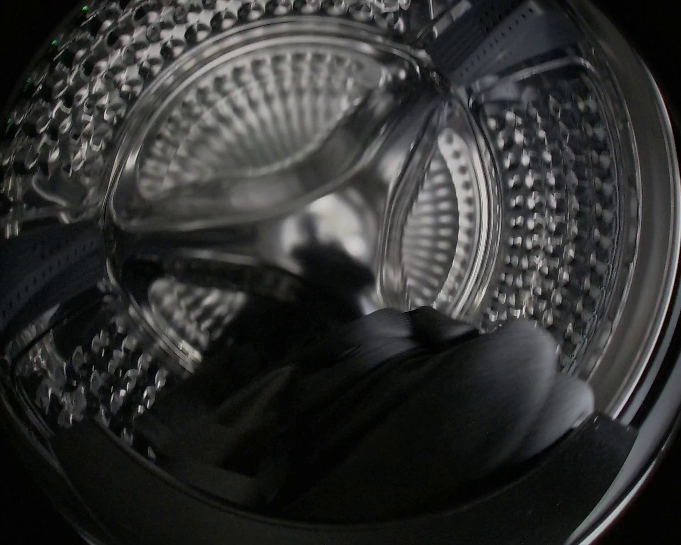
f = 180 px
Which is nearer in depth, the point at (497, 312) or the point at (470, 305)? Answer: the point at (497, 312)
Quick one: depth of the point at (482, 260)? Answer: 24.6 centimeters
Quick one: depth of the point at (508, 270)? Answer: 20.9 centimeters
